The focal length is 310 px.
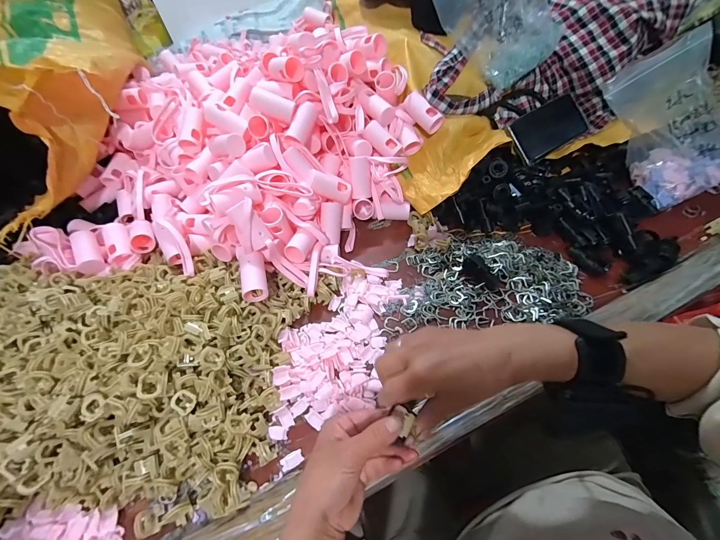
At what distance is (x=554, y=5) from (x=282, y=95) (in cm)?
48.1

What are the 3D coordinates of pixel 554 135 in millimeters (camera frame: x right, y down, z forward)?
(365, -253, 587)

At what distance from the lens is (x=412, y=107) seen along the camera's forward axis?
474 mm

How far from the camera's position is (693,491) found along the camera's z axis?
16.51 inches

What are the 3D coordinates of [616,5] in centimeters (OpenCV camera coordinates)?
(38.3, -39.5, 46.7)

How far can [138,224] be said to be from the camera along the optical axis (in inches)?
18.98

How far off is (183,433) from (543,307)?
17.60 inches

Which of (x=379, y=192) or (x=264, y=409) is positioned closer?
(x=264, y=409)

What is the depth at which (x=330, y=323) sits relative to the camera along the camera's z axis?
42.3 centimetres

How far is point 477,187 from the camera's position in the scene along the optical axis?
0.497 meters

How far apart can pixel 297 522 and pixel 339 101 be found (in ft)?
1.646

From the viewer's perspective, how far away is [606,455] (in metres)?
0.408

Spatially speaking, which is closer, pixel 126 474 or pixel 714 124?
pixel 126 474

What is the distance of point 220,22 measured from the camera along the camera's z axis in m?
0.853

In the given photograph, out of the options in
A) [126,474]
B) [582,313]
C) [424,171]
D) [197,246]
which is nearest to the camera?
[126,474]

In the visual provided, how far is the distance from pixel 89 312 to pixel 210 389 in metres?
0.192

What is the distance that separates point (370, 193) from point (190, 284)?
0.288 m

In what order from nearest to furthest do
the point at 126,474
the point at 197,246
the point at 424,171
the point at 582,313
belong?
the point at 126,474 < the point at 582,313 < the point at 197,246 < the point at 424,171

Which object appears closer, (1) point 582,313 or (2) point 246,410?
(2) point 246,410

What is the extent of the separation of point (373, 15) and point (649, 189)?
1.817 feet

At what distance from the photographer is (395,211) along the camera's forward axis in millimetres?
500

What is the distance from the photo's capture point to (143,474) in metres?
0.319

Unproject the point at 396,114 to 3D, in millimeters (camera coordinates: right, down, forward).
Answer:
(58, -243, 488)
